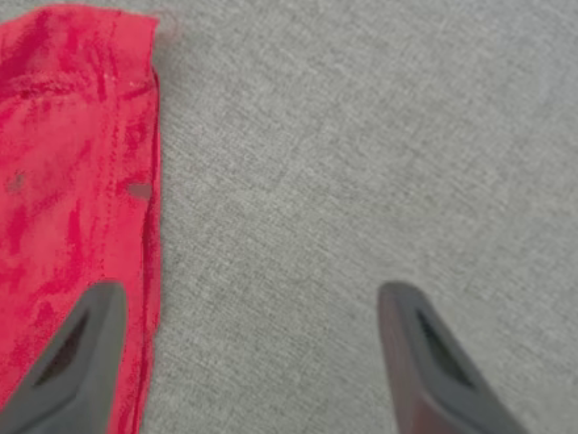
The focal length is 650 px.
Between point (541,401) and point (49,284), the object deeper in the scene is point (541,401).
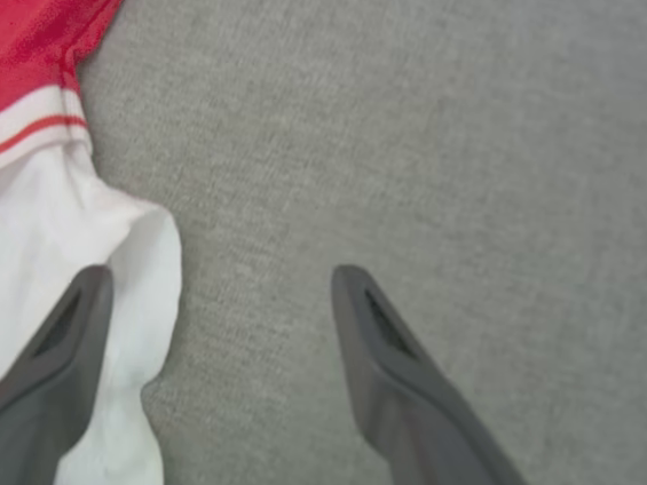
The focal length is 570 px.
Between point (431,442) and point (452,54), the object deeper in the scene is point (452,54).
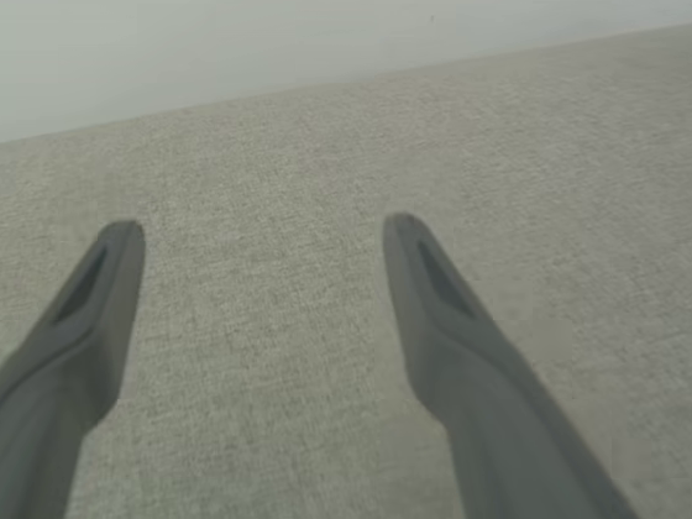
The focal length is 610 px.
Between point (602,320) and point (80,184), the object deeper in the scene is point (80,184).
